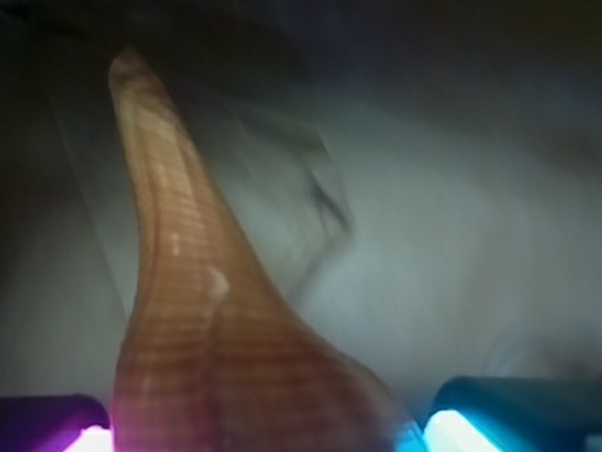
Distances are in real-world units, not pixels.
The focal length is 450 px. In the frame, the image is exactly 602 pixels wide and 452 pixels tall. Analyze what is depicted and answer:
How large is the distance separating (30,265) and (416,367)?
92mm

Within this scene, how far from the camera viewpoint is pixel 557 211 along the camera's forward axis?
10.5 centimetres

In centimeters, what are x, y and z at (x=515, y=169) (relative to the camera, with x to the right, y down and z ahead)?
(4.8, -1.3, 10.6)

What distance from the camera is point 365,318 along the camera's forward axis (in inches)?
3.94

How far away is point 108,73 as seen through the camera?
0.11 metres

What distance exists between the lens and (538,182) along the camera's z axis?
106 millimetres

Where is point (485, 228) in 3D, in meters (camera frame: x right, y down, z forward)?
(0.041, 0.000, 0.104)

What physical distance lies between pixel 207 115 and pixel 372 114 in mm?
38

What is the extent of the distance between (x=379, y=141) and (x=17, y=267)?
9.0 cm

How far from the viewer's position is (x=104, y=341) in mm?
97

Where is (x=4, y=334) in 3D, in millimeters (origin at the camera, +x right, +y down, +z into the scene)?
(-69, 25, 97)

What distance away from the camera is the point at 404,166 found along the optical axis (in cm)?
10.6

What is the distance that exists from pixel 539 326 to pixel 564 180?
1.31 inches

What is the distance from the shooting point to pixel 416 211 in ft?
0.34

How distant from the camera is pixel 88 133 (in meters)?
0.10

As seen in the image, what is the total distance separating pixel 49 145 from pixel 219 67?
1.76 inches

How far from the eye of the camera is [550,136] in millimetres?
103
